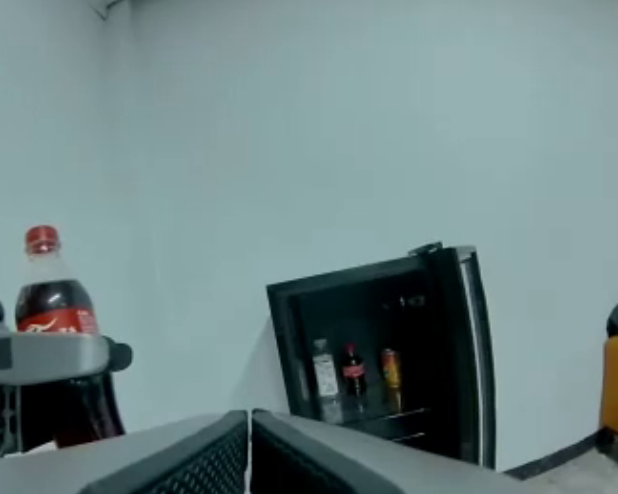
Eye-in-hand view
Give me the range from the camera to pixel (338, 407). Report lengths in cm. 84.3 cm.
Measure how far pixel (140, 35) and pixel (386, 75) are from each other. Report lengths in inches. That's roughly 48.0 in.
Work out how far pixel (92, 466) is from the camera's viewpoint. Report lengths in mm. 49 mm, roughly.
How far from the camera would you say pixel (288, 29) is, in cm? 111.8 cm, roughly.
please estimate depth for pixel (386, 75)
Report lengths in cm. Pixel (386, 75) sits about 108.8 cm away.
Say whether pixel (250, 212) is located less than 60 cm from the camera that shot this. No
